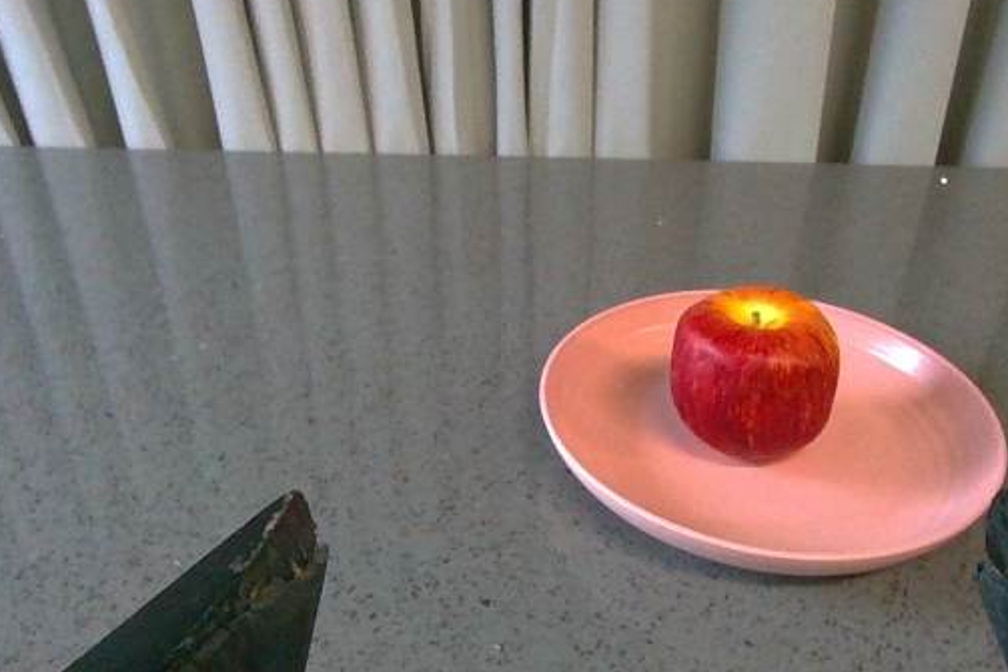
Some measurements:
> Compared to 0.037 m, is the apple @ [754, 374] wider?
yes
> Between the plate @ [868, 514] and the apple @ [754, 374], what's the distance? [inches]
2.9 in
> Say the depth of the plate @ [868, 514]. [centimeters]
31.3 cm
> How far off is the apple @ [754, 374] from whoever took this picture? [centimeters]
30.3 cm
